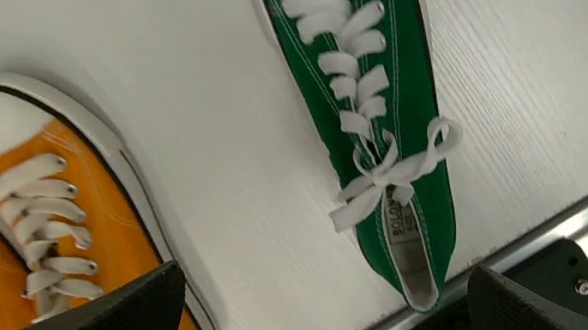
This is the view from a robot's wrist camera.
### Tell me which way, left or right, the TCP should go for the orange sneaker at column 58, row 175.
left

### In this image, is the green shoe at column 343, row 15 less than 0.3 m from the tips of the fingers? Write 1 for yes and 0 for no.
1

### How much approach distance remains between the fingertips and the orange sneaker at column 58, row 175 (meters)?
0.118

